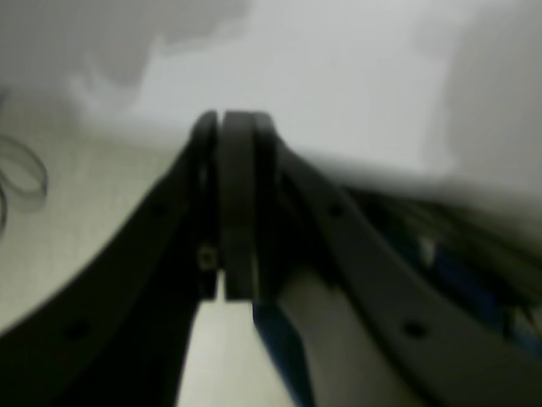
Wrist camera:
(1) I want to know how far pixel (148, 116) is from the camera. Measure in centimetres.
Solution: 15.5
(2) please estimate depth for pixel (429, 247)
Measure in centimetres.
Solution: 75.5
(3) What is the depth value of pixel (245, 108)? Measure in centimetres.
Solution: 16.7
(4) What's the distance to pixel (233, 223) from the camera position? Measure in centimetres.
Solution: 9.2
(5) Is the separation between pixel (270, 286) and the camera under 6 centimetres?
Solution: No.
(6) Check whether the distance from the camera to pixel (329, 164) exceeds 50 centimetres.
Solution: No.
